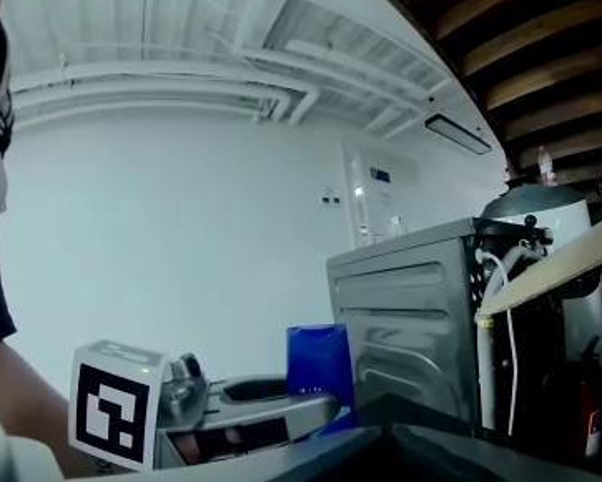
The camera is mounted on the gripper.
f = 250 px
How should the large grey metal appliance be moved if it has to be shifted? Disconnect its hoses and cords first, then move it slowly with two people.
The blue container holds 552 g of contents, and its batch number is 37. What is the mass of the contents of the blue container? The contents of the blue container have a mass of 552 g.
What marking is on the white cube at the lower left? It has a black and white square marker pattern, like a simple printed code.
I want the depth gap: how far behind the blue container seen at x=320, y=361 is the surface at x=345, y=314? Answer in a sentence. Taking the blue container seen at x=320, y=361 as the reference, the surface at x=345, y=314 is farther away by 53 cm.
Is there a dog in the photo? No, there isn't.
